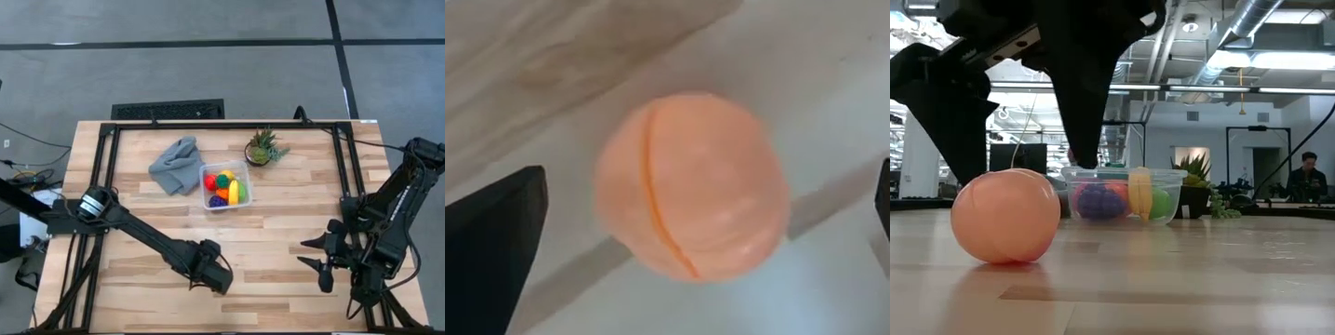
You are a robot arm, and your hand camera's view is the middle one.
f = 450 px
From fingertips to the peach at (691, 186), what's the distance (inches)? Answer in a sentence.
The gap between the jaw tips and the peach at (691, 186) is about 0.2in.
